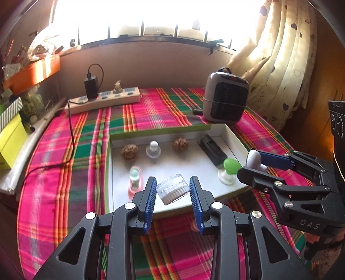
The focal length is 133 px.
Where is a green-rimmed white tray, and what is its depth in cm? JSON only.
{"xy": [189, 172], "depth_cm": 21.7}
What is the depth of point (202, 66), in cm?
51.3
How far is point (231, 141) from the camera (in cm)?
25.9
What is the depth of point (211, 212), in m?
0.073
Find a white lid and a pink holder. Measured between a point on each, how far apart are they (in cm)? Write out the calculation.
White lid: pixel (173, 189), depth ≈ 10.2 cm
Pink holder: pixel (135, 182), depth ≈ 16.9 cm
Gap in the image plane ≈ 5.2 cm
Depth gap = 16.9 - 10.2 = 6.7 cm
Distance = √(gap in the image plane² + depth gap²) = √(5.2² + 6.7²) = 8.5 cm
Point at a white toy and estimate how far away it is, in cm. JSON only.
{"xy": [253, 158], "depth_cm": 12.9}
